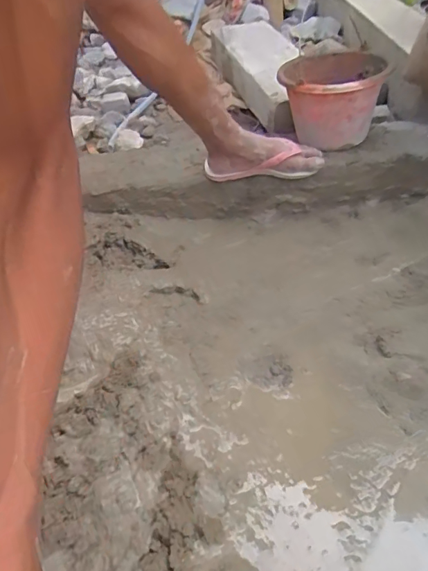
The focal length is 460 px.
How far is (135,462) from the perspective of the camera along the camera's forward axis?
59.0 cm

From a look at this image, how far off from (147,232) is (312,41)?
99.5 cm

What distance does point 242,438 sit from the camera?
660 millimetres

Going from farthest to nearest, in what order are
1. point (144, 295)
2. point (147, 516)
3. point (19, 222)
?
point (144, 295)
point (147, 516)
point (19, 222)

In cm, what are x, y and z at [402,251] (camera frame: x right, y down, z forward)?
(37.9, -6.7, 92.0)

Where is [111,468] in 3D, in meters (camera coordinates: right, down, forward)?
(-0.132, 0.235, 0.588)

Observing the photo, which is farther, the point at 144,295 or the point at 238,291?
the point at 238,291

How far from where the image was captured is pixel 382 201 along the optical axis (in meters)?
1.04

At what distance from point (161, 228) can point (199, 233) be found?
0.282 ft

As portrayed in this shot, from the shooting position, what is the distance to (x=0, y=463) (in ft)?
0.86

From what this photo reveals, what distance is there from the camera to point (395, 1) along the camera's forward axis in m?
1.45

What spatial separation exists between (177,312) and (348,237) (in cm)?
41.7

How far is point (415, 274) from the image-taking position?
88.2cm

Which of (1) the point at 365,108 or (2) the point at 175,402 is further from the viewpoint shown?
(1) the point at 365,108

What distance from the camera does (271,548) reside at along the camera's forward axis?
0.56 meters

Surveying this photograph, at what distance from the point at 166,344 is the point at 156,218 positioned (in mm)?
393

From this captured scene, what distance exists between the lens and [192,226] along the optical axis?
1.04 m

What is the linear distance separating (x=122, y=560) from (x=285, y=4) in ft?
6.39

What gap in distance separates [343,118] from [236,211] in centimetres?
29.8

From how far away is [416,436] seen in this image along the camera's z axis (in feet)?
2.14

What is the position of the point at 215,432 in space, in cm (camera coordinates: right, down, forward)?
(0.2, 21.1, 65.8)

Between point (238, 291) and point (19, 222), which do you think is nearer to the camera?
point (19, 222)

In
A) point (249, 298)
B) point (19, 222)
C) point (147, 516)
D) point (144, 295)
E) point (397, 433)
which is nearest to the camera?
point (19, 222)
